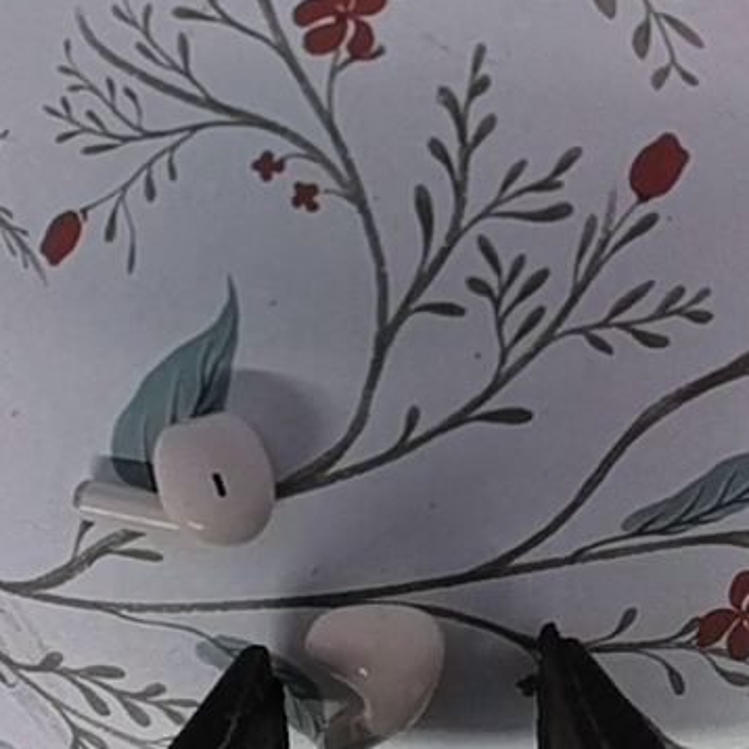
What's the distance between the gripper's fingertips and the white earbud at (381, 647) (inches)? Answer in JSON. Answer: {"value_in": 0.2}
